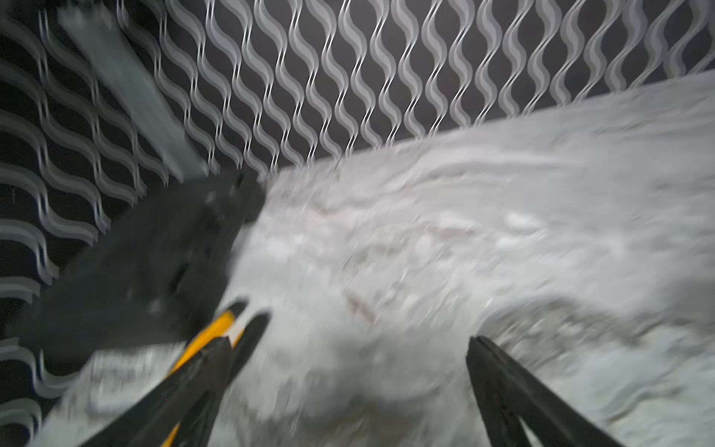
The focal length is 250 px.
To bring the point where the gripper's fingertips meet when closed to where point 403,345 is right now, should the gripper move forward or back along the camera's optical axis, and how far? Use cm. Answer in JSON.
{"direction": "forward", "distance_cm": 10.1}

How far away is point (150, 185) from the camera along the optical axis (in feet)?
1.40

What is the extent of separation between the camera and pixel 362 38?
0.38 meters

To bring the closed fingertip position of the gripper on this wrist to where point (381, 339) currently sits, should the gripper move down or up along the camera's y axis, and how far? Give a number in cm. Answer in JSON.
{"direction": "down", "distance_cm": 4.8}

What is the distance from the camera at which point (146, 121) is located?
0.43 metres

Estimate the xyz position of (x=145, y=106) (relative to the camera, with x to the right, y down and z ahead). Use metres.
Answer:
(-0.349, -0.165, 0.421)

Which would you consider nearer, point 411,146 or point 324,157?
point 411,146

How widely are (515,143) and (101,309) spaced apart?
0.50 metres

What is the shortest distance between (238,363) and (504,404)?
0.21 m

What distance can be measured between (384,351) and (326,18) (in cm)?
41.1

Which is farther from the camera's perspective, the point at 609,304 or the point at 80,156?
the point at 80,156

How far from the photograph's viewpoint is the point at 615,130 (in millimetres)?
325

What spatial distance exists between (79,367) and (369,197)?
0.36 meters

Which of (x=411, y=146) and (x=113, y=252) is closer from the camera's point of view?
(x=113, y=252)

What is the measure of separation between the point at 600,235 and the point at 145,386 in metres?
0.43

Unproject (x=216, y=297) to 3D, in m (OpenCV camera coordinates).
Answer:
(-0.142, 0.084, 0.261)

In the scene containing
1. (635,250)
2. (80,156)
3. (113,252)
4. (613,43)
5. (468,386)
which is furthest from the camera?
(613,43)

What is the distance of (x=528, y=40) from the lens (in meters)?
0.37

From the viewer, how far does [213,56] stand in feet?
1.30

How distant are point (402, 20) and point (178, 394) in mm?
444

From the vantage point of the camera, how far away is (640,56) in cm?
37.5

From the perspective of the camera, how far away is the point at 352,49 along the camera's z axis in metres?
0.39

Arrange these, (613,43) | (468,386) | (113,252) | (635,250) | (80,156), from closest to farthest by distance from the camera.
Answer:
(468,386), (635,250), (113,252), (80,156), (613,43)

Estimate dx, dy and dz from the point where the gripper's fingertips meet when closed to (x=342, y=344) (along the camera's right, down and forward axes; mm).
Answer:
(-9, 54, 114)

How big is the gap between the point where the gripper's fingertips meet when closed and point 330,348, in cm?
12.9

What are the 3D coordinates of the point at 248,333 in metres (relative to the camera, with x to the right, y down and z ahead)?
(-0.093, 0.102, 0.224)

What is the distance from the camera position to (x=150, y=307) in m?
0.20
